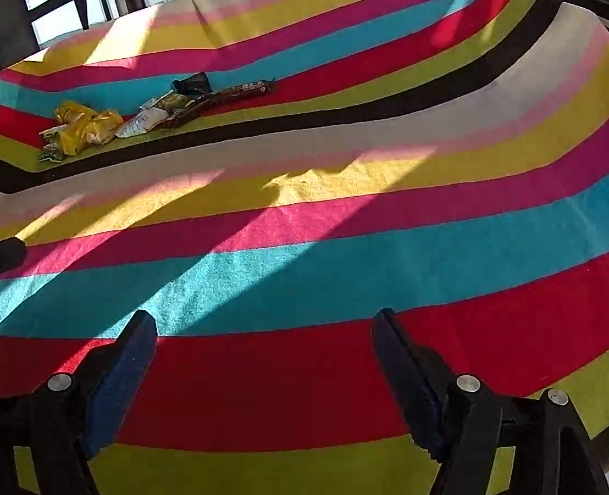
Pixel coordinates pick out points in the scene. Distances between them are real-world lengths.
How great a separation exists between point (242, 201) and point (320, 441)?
191 mm

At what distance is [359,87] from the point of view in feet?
1.315

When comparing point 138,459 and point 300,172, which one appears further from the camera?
point 300,172

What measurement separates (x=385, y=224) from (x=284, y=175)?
0.103 metres

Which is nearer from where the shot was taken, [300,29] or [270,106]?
[270,106]

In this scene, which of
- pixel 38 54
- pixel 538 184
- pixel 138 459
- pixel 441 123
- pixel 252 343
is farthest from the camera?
pixel 38 54

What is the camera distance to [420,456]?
127 millimetres

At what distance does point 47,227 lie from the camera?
273 mm

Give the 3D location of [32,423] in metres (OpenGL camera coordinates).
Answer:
(-0.058, -0.041, -0.049)

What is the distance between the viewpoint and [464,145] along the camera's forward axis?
0.297 metres

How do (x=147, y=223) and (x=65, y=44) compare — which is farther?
(x=65, y=44)

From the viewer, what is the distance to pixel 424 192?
25.7 centimetres

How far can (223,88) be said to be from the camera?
473 mm

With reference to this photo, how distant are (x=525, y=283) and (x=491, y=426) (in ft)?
0.528

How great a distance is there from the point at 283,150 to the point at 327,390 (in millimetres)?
235

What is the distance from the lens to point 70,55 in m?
0.418

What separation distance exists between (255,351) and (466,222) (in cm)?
17.1

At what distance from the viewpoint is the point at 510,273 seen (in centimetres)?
19.3

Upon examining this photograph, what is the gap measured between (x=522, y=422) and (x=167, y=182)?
1.053ft

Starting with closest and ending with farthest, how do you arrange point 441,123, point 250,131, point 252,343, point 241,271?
point 252,343, point 241,271, point 441,123, point 250,131

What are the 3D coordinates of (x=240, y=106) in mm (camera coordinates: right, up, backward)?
(-83, 190, -421)

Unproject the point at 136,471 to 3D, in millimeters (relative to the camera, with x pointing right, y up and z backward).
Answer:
(-78, -113, -124)

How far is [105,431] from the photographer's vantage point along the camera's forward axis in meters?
0.064
